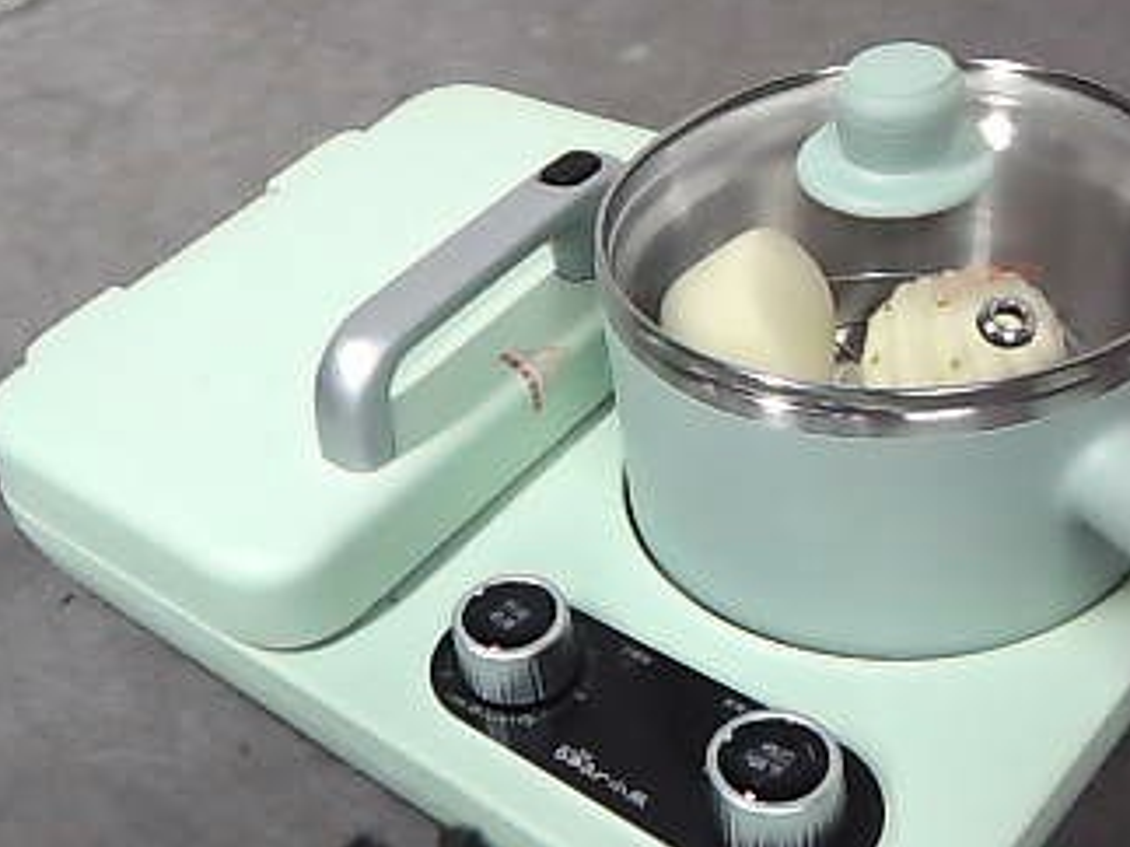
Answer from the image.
How far away does the steamer sit from the point where this was shot in millimetres?
I'd estimate 383 mm.

How wide does the hand have to open to take the green knob in millimetres?
Close to 39 mm.

Distance between the green knob at (904,113) and the steamer at (904,495) please
In millimetres, please.
Roughly 94 mm.

